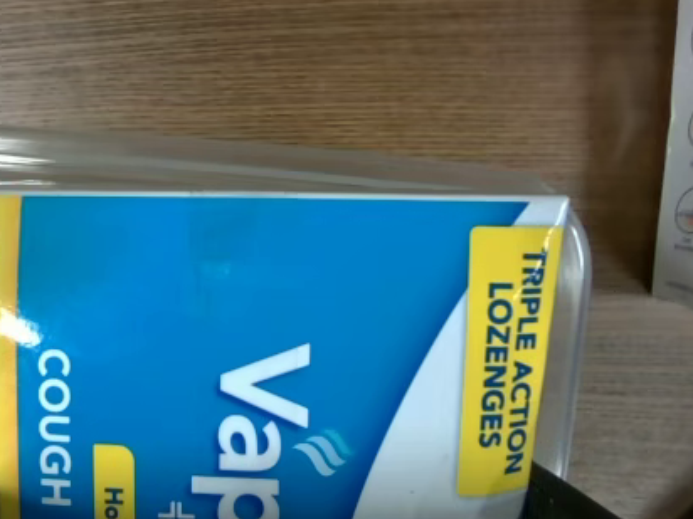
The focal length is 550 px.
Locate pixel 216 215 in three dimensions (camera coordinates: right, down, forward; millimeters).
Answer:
(-17, -6, 70)

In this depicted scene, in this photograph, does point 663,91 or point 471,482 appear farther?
point 663,91

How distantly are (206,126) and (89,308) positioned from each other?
0.448 feet

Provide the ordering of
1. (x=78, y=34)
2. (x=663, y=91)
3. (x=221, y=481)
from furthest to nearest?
(x=663, y=91)
(x=78, y=34)
(x=221, y=481)

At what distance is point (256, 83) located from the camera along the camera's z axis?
0.191 m

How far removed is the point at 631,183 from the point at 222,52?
152 mm

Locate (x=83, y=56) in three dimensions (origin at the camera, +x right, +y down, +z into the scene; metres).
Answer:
(-0.094, -0.073, 0.184)

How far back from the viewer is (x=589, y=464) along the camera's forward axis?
220 mm

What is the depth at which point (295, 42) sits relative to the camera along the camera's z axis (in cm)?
19.0

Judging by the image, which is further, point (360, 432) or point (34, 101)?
point (34, 101)

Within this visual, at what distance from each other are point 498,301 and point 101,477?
0.184 ft

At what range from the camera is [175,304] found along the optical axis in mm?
68

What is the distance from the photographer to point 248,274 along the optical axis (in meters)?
0.070

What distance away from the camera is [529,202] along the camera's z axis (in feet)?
0.232

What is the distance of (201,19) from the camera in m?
0.186

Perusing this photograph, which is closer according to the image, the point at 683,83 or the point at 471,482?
the point at 471,482

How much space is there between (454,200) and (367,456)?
35 millimetres

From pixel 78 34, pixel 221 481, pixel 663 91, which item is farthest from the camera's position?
pixel 663 91

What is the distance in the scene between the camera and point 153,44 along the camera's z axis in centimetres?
18.6

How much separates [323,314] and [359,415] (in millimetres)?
14

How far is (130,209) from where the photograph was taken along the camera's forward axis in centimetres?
6.9

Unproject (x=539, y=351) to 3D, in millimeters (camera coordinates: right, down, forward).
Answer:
(24, 12, 73)

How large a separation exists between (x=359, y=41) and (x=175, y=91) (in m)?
0.067
